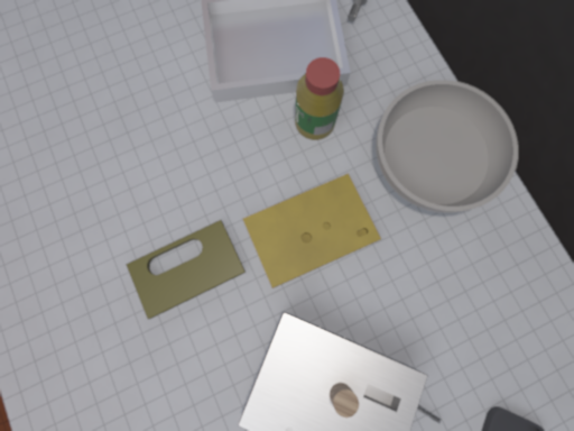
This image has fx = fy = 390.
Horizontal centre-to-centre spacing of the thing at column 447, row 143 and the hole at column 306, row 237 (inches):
7 inches
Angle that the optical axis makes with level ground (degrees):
77 degrees
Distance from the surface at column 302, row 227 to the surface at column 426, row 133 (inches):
7 inches
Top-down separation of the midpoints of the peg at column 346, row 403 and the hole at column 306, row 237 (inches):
6 inches
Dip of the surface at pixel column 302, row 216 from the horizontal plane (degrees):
0 degrees
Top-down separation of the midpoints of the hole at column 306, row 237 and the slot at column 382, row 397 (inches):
6 inches
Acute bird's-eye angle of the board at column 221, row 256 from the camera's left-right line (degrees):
26 degrees
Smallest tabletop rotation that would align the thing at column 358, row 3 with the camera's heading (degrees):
20 degrees
